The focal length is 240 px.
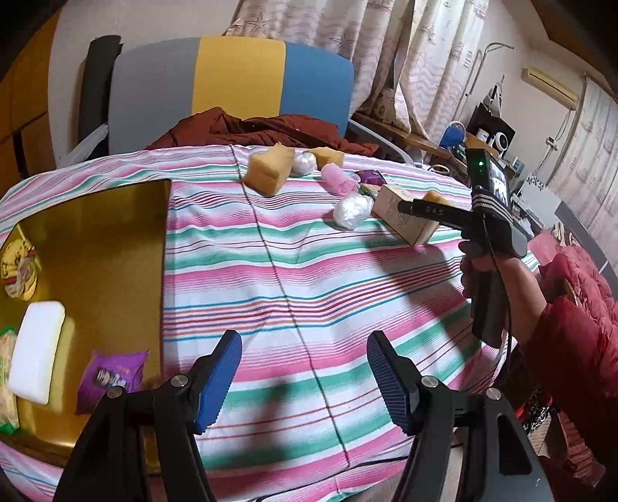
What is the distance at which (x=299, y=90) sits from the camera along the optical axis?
0.824 m

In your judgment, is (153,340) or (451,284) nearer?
(153,340)

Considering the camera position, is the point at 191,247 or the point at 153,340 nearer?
the point at 153,340

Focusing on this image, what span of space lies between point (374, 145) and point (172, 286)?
0.837 metres

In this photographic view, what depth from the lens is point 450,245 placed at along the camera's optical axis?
1.179ft

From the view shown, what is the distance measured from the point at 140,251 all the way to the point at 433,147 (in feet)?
4.650

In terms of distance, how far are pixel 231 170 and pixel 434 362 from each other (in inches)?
15.31

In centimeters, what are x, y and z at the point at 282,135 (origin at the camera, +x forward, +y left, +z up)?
(57.0, 5.7, 36.6)

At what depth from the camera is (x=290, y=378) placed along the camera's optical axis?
0.160m

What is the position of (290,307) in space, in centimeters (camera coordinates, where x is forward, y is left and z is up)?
(20.3, 1.1, -3.2)

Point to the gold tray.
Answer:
[97,239]

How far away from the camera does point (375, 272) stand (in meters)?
0.260

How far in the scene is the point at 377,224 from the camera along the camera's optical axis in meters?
0.334

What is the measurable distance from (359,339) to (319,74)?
1127mm

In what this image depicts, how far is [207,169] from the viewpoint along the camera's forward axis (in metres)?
0.343

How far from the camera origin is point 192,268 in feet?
0.687

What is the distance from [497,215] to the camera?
0.166m

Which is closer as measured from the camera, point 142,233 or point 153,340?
point 153,340
